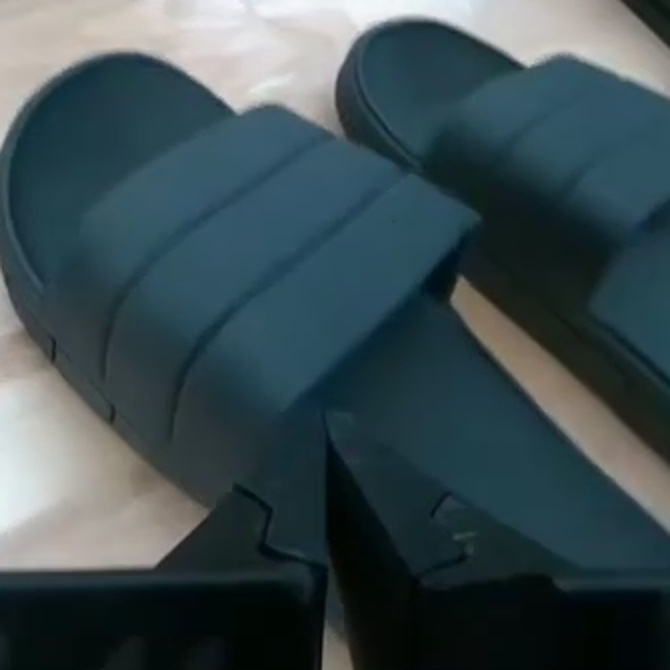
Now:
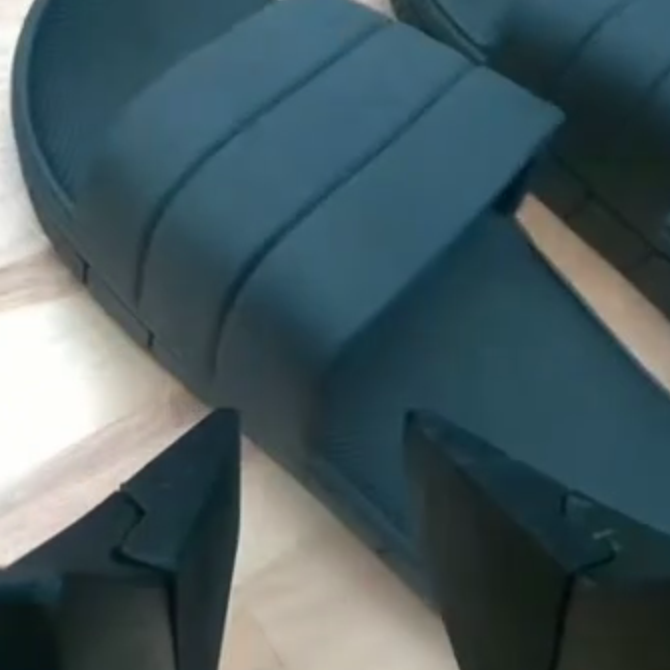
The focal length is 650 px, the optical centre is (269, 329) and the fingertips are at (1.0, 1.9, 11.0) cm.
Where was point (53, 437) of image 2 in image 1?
[17, 505]
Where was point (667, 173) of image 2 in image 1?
[579, 266]
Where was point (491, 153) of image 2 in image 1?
[417, 243]
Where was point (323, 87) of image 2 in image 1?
[271, 187]
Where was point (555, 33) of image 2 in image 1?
[477, 145]
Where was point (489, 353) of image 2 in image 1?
[429, 424]
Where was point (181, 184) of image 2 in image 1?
[144, 271]
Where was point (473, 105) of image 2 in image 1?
[400, 207]
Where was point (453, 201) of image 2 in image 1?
[383, 285]
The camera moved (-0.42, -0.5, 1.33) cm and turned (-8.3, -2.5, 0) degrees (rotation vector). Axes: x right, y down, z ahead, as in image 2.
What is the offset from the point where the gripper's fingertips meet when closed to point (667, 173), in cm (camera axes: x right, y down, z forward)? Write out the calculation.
Same point in image 1: (579, 266)
Lens distortion: small
With the camera's turn undone = (579, 266) rotated by (8.3, 2.5, 0) degrees = (623, 166)
Shift in x = 623 - 667 = -44 px
Pixels from centre = 623 - 269 = 354 px
Depth = (focal length · move right - pixels from centre · move ahead) / shift = (650 · (-0.42) - 354 · 1.33) / (-44) = (-273 - 470.82) / (-44) = -743.82 / (-44) = 16.9 cm
Right of the camera ≈ 10.5 cm
Down from the camera ≈ -4.1 cm
From the fingertips = (right, down, depth) - fingertips = (10.5, -4.1, 16.9) - (1.0, 1.9, 11.0) = (9.5, -6.0, 5.9) cm
Between the fingers? no
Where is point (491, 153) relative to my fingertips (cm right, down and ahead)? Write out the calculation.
Same point in image 1: (417, 243)
Lens distortion: small
With the camera's turn undone = (417, 243) rotated by (8.3, 2.5, 0) degrees = (452, 143)
Shift in x = 452 - 491 = -39 px
Pixels from centre = 452 - 269 = 183 px
Depth = (focal length · move right - pixels from centre · move ahead) / shift = (650 · (-0.42) - 183 · 1.33) / (-39) = (-273 - 243.39) / (-39) = -516.39 / (-39) = 13.2 cm
Right of the camera = (x - centre x) · depth / focal length = (491 - 269) · 13.2 / 650 = 4.5 cm
Down from the camera = (y - centre y) · depth / focal length = (153 - 329) · 13.2 / 650 = -3.6 cm
From the fingertips = (right, down, depth) - fingertips = (4.5, -3.6, 13.2) - (1.0, 1.9, 11.0) = (3.5, -5.5, 2.2) cm
Between the fingers? no
